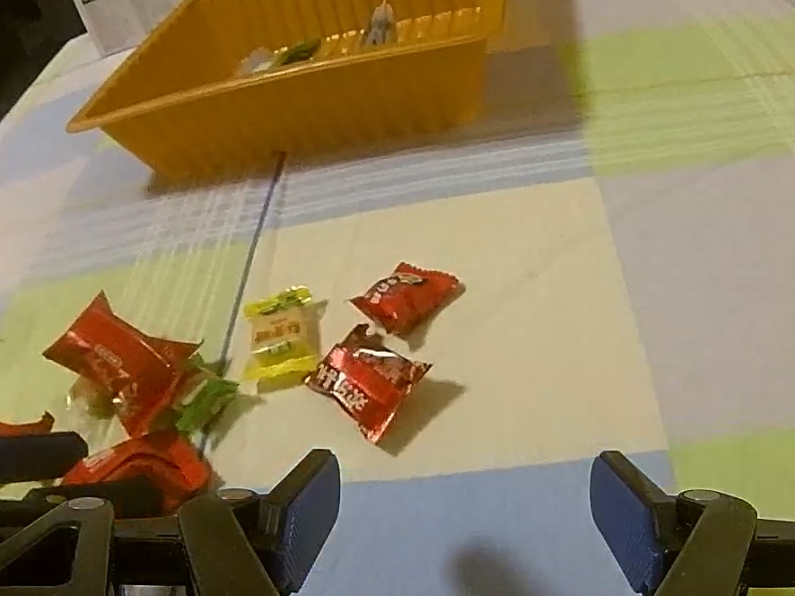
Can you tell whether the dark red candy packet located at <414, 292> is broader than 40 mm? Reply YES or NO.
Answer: NO
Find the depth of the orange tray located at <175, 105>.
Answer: 339 mm
